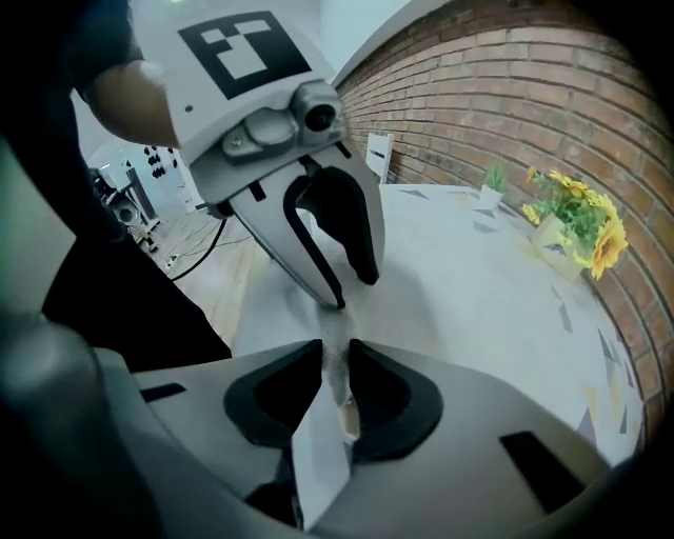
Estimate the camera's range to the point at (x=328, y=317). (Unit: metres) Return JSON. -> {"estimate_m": 0.131}
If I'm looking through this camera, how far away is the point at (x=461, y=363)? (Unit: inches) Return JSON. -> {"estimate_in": 3.7}
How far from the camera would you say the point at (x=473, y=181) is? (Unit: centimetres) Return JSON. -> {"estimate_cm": 39.4}
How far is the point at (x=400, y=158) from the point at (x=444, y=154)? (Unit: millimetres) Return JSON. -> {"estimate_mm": 337}
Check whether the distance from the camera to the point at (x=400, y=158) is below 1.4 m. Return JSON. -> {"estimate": true}
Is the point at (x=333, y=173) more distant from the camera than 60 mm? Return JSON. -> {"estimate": true}
